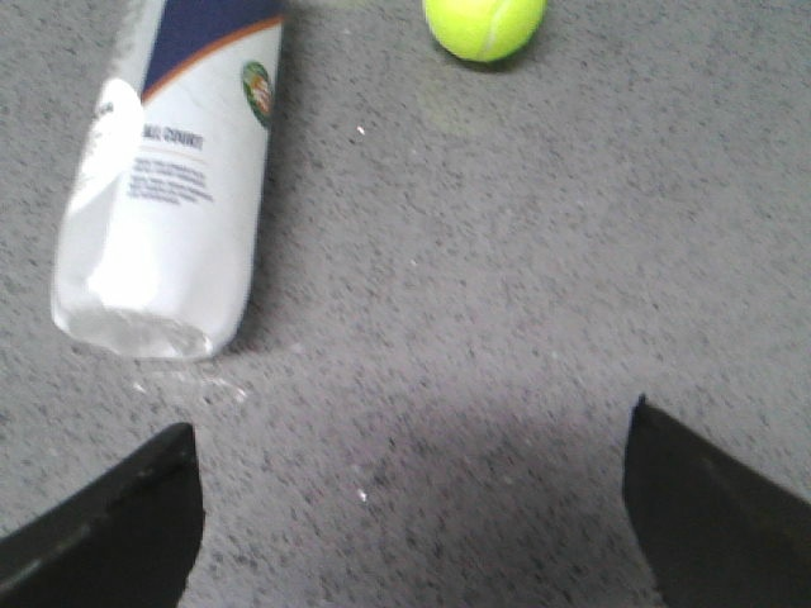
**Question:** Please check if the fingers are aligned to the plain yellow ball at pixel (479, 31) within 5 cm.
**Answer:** No

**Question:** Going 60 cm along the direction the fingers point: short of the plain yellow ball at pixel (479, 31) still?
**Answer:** No

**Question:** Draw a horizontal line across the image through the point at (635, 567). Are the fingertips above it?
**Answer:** Yes

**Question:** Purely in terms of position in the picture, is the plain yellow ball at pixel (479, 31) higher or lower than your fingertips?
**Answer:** Higher

